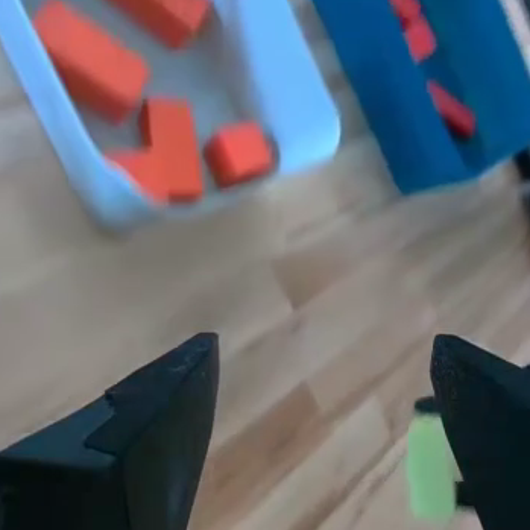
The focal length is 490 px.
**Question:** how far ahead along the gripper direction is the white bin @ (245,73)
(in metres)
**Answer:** 0.252 metres

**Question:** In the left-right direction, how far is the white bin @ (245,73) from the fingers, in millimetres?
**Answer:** left: 41 millimetres

